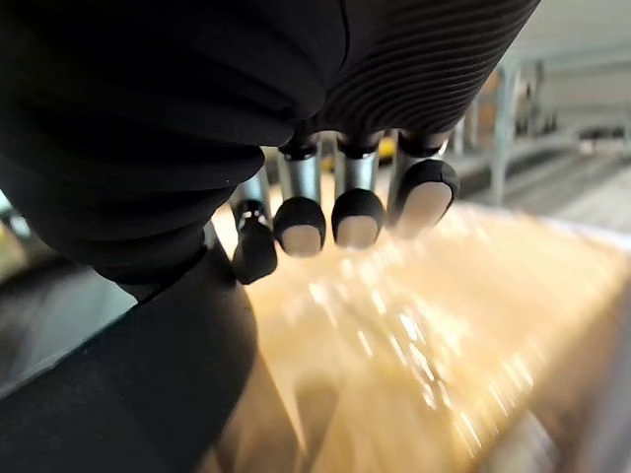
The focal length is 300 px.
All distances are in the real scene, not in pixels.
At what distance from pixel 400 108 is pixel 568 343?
5.57 inches

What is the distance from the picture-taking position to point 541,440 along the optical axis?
4.78 inches

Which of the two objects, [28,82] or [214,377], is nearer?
[28,82]

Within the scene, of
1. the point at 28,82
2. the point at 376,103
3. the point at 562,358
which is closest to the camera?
the point at 28,82

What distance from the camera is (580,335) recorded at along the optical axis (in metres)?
0.148

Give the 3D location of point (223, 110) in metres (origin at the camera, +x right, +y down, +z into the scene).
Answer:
(-0.019, -0.030, 0.065)

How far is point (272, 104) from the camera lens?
0.240ft

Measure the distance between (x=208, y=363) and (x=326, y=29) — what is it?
0.340 feet

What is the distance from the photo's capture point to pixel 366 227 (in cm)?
12.5

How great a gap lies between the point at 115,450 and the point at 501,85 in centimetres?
133.3

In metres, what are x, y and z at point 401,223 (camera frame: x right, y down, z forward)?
(0.040, -0.011, 0.131)

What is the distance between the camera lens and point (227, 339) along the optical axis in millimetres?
112

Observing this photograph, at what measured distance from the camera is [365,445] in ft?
0.398

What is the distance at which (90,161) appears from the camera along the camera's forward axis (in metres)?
0.062

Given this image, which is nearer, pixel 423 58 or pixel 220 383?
pixel 423 58

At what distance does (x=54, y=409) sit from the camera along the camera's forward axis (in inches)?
2.80

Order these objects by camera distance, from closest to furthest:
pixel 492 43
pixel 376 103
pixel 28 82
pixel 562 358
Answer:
1. pixel 28 82
2. pixel 492 43
3. pixel 376 103
4. pixel 562 358

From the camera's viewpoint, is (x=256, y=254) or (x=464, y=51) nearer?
(x=464, y=51)

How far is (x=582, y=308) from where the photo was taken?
0.156m

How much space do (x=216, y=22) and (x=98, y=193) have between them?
1.99 inches

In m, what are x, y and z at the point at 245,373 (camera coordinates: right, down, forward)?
(-0.026, 0.049, 0.118)

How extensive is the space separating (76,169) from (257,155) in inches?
1.67

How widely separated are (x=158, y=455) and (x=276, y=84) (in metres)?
0.108
